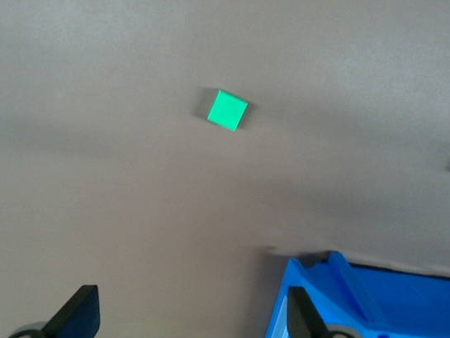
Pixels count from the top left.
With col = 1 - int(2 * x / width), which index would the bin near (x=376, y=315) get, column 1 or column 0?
Column 0
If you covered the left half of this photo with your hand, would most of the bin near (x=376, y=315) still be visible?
Yes
